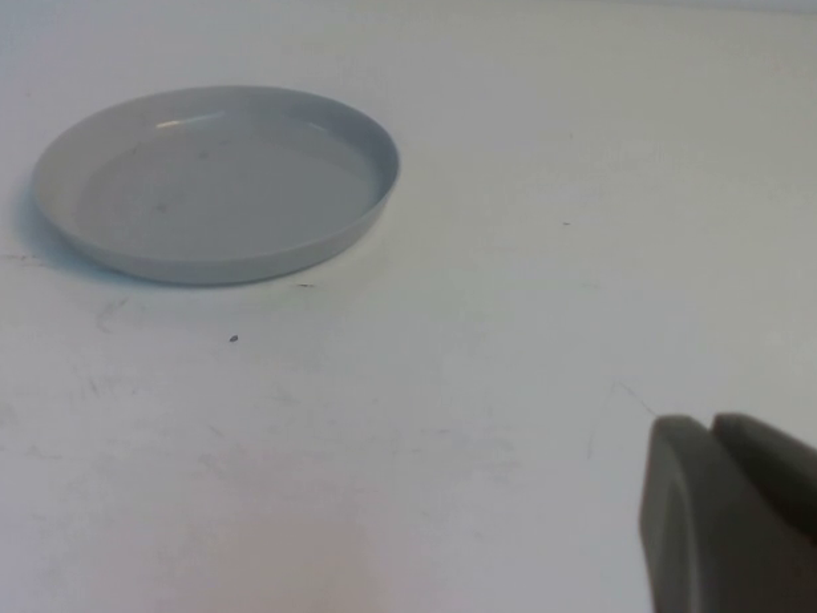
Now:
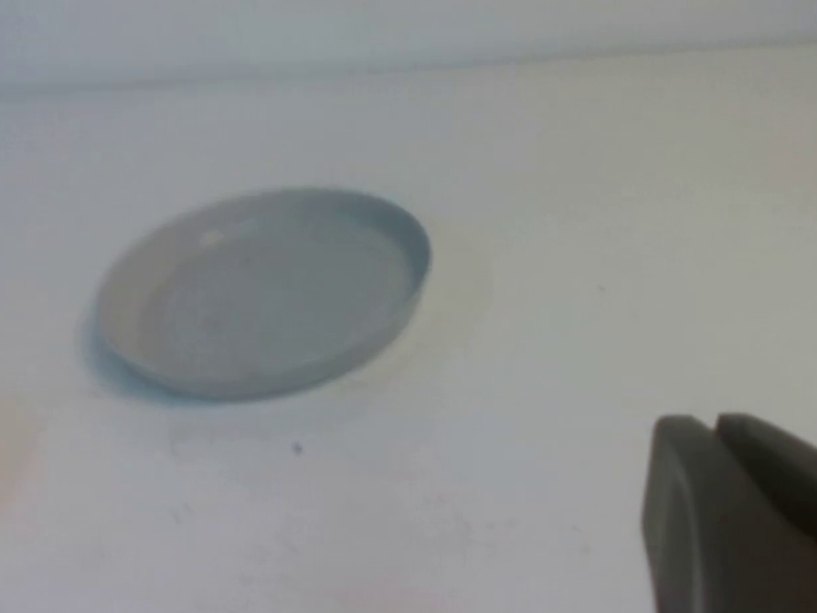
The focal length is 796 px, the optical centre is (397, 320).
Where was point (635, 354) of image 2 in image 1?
[591, 295]
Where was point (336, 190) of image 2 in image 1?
[309, 95]
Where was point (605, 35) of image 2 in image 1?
out of view
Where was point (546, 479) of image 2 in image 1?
[484, 401]
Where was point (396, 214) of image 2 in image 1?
[368, 127]
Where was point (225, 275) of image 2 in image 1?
[180, 163]
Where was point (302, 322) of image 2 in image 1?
[255, 219]
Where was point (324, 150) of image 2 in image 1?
[303, 58]
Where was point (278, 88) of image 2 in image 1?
out of view
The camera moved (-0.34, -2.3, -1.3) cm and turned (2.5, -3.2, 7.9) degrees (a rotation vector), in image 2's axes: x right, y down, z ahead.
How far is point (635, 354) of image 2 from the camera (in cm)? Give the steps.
In image 1: (591, 295)
Lens distortion: small
Corrected for the turn = (591, 295) rotated by (-2.5, 3.2, -7.9) degrees = (635, 300)
Disparity in y = 300 - 354 = -54 px
Pixels from centre = 300 - 320 = -20 px
Depth = (focal length × move down - pixels from centre × move ahead) / disparity = (796 × (-2.3) - (-20) × (-1.3)) / (-54) = (-1830.8 - 26) / (-54) = -1856.8 / (-54) = 34.4 cm
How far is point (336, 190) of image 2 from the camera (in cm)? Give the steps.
In image 1: (309, 95)
Lens distortion: small
Corrected for the turn = (309, 95) rotated by (-2.5, 3.2, -7.9) degrees = (327, 144)
Disparity in y = 144 - 190 = -46 px
Pixels from centre = 144 - 320 = -176 px
Depth = (focal length × move down - pixels from centre × move ahead) / disparity = (796 × (-2.3) - (-176) × (-1.3)) / (-46) = (-1830.8 - 228.8) / (-46) = -2059.6 / (-46) = 44.8 cm
